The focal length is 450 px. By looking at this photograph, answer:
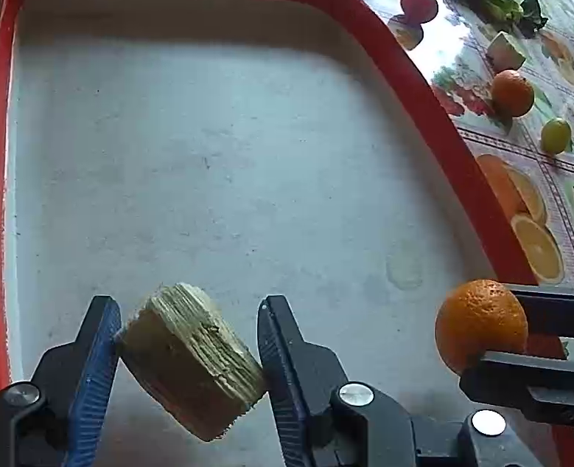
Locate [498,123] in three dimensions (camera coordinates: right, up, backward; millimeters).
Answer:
(161, 75, -305)

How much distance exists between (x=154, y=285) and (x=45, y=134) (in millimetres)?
78

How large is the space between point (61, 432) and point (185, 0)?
0.732ft

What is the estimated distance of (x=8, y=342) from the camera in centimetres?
11.6

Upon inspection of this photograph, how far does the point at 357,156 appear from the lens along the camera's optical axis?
22.1 centimetres

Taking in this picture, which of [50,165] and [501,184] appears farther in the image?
[501,184]

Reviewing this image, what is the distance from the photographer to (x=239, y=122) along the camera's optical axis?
0.20 metres

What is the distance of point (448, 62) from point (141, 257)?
0.941ft

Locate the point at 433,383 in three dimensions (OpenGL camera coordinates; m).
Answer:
(0.062, -0.060, -0.172)

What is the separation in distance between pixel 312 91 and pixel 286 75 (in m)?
0.02

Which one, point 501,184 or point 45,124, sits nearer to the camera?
point 45,124

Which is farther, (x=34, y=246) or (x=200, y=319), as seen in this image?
(x=34, y=246)

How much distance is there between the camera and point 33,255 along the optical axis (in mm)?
136

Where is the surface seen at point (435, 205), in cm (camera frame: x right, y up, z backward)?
(7.7, 1.3, -22.4)

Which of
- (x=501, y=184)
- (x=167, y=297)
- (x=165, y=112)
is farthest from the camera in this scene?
(x=501, y=184)

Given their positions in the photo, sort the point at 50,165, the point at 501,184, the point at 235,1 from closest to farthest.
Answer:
the point at 50,165, the point at 235,1, the point at 501,184

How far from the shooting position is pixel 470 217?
0.695 ft

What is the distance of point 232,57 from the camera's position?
0.22 m

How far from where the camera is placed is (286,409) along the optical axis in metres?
0.09

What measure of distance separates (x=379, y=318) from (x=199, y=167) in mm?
95

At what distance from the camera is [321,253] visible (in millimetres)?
183

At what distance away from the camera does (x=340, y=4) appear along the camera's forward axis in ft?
0.84
